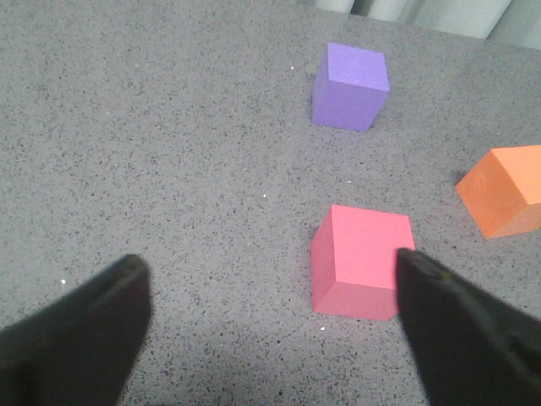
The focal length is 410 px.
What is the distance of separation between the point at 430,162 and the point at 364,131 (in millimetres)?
75

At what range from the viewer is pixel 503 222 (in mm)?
368

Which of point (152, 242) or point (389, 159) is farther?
point (389, 159)

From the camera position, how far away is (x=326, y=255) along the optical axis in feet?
0.982

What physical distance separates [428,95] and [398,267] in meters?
0.444

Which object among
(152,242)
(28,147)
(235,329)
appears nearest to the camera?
(235,329)

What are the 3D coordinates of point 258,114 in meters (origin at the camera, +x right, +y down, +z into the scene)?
(-0.014, -0.072, 0.431)

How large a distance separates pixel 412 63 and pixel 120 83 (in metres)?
0.358

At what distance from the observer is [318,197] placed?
382mm

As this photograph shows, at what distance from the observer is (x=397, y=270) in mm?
110

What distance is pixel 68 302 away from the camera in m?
0.080

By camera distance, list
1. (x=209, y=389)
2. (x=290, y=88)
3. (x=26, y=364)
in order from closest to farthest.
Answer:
1. (x=26, y=364)
2. (x=209, y=389)
3. (x=290, y=88)

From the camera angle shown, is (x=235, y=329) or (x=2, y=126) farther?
(x=2, y=126)

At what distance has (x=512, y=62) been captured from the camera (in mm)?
583

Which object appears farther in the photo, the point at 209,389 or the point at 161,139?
the point at 161,139

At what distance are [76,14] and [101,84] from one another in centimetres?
11.9

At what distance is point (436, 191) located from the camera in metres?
0.413

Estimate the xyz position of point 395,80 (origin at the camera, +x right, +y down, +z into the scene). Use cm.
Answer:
(15.1, -12.6, 50.8)

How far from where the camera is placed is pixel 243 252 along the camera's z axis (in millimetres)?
335

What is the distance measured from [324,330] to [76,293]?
0.254 m

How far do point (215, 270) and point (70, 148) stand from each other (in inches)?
6.67

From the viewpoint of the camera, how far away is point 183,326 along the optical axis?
0.293 m

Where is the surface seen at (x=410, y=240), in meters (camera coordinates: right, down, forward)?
(0.100, 0.040, 0.298)
